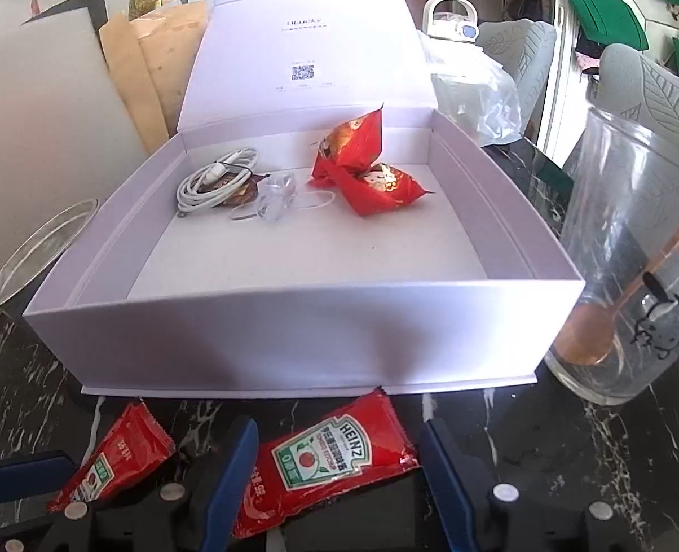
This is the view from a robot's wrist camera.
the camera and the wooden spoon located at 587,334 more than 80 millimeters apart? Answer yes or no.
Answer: Yes.
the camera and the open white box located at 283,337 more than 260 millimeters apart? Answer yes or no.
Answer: No.
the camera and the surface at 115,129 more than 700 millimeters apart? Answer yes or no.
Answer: No.
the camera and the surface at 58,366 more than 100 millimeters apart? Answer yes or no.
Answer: Yes.
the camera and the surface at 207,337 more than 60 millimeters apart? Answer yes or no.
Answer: Yes.
